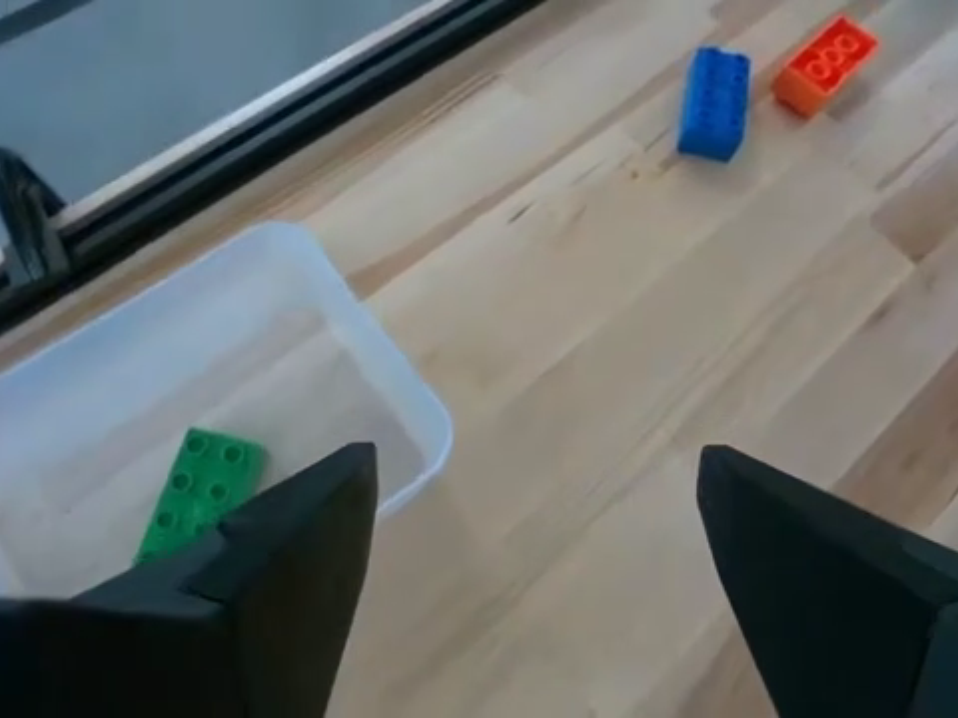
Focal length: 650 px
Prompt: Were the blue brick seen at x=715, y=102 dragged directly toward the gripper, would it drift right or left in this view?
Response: left

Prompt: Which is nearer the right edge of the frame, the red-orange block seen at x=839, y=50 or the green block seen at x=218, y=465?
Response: the red-orange block

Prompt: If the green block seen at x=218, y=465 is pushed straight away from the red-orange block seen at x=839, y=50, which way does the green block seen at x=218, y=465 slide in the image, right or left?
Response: left

